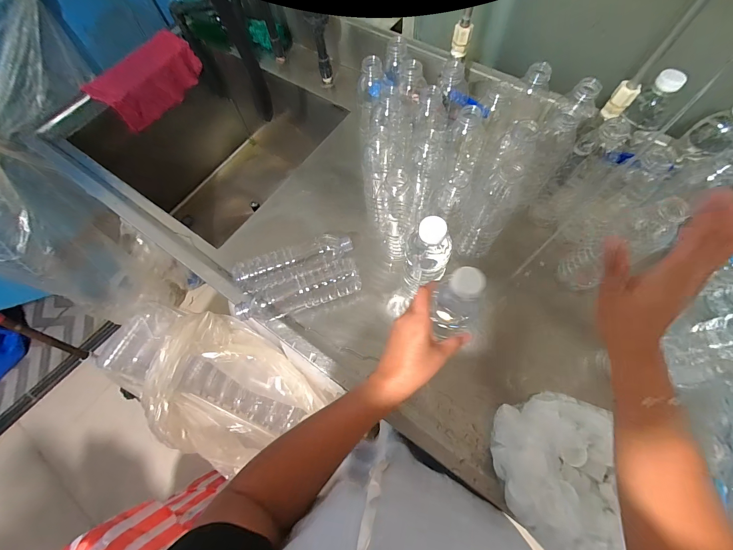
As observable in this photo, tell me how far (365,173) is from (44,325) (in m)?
1.991

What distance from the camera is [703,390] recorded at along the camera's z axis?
0.457 m

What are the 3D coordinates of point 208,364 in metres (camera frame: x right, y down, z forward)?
(-0.566, 0.320, 1.112)

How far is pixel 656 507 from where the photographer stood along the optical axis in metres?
0.267

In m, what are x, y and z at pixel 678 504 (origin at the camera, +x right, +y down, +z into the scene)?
(0.257, 0.189, 0.257)

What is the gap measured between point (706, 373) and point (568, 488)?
0.292 m

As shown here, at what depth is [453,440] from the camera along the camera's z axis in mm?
452

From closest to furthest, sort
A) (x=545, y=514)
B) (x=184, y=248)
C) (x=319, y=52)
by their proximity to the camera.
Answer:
1. (x=545, y=514)
2. (x=184, y=248)
3. (x=319, y=52)

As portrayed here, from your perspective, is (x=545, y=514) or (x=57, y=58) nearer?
(x=545, y=514)

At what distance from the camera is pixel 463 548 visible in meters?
0.244

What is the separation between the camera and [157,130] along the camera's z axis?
867mm

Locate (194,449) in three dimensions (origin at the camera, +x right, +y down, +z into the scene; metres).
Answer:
(-0.508, 0.514, 0.919)

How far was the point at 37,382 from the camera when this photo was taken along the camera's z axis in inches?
53.56

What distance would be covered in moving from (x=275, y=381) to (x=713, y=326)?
0.899 metres

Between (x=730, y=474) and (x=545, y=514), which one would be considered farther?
(x=730, y=474)

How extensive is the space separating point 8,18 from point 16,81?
0.440 ft

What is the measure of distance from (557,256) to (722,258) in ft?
0.868

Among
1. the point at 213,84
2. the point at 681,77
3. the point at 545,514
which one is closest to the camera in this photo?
the point at 545,514

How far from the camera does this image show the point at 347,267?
55.3 cm

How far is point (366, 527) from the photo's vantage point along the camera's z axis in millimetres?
227

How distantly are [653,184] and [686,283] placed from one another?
18.7cm

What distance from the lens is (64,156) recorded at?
2.258ft

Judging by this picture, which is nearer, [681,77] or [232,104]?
[681,77]
